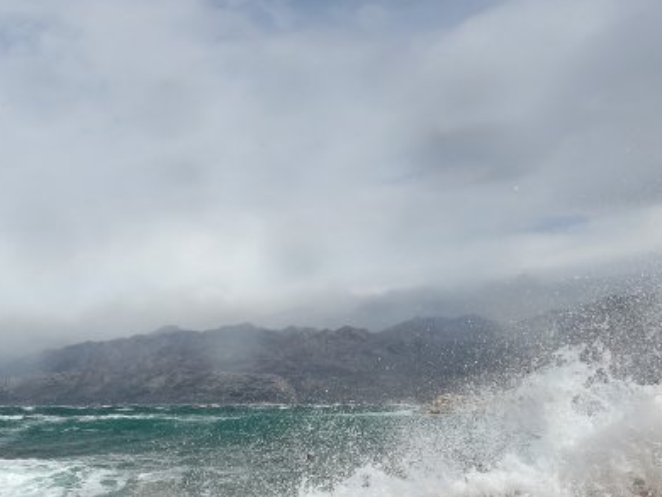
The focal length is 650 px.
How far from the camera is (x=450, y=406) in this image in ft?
220

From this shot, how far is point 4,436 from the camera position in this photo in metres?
34.0

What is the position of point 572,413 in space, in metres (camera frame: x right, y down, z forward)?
(3.79, 2.71, 10.68)

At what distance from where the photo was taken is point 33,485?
710 inches

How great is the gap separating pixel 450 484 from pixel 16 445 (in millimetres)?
27521

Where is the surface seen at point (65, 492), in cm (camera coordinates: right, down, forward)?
(-752, 695, 1682)

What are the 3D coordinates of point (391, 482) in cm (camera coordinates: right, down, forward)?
(96, 391, 1049)

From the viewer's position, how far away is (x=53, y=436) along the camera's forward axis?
34.0m

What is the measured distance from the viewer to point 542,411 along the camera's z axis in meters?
11.3

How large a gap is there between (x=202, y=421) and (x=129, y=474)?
88.9 feet

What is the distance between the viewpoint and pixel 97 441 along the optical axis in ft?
101

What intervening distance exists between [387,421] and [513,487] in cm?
4346

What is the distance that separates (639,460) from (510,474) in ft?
5.34

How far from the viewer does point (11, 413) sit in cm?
6298

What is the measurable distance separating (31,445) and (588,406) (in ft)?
91.6

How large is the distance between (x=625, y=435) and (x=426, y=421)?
4006 cm

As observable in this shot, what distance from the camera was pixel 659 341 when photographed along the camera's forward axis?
13.3 meters

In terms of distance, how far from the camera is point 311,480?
17.4m
